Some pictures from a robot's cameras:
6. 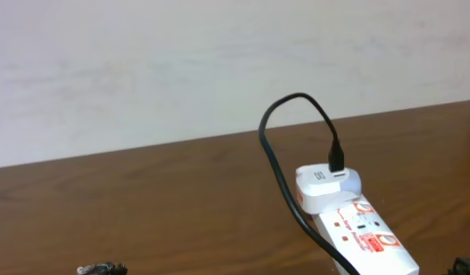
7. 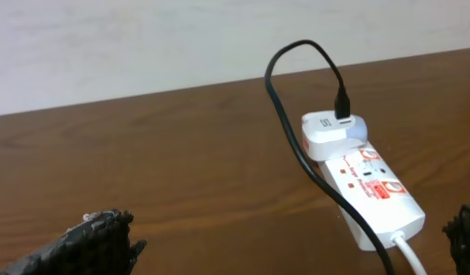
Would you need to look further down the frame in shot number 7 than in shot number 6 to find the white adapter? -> no
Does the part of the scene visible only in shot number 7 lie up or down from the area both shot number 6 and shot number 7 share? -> down
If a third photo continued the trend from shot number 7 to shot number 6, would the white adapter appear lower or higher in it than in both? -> lower
